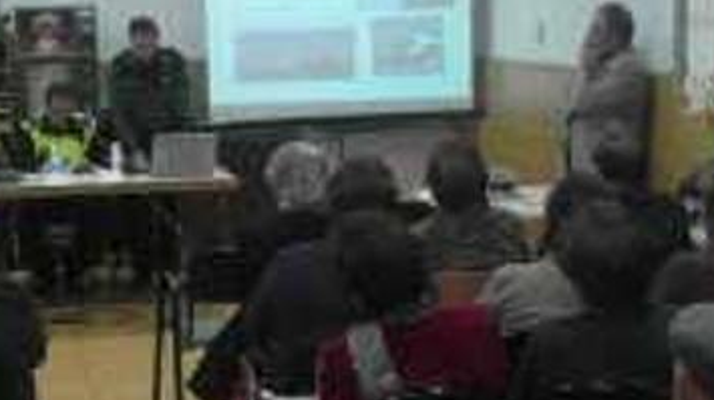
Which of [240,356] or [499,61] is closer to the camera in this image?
[240,356]

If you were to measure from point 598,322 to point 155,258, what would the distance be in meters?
5.61

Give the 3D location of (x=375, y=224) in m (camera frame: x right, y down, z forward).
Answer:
(0.04, 0.05, 4.21)

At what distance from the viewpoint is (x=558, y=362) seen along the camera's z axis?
385 cm

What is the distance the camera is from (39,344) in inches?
187

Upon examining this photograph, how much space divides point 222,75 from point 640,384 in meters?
7.95

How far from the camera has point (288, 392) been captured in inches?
185

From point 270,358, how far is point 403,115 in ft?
23.4

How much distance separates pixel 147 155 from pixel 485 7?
9.89 ft

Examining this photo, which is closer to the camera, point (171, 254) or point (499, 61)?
point (171, 254)

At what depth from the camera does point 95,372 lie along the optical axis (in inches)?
309

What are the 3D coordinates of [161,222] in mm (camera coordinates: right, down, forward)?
(-907, 102, 8969)

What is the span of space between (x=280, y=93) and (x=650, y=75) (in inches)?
117

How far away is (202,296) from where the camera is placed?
614cm

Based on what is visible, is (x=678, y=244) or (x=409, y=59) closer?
(x=678, y=244)

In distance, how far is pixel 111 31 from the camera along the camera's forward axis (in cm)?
1212

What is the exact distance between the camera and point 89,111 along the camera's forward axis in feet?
36.9

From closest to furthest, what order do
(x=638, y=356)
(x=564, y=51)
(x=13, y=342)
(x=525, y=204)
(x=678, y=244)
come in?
(x=638, y=356) < (x=13, y=342) < (x=678, y=244) < (x=525, y=204) < (x=564, y=51)

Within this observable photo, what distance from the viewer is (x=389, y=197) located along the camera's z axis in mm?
5531

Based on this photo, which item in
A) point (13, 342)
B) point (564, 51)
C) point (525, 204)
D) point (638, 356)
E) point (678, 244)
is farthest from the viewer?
point (564, 51)

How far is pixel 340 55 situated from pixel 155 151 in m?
2.48

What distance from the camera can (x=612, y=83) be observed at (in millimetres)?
9073

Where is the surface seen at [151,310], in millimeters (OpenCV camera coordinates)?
(-996, 537, 9352)
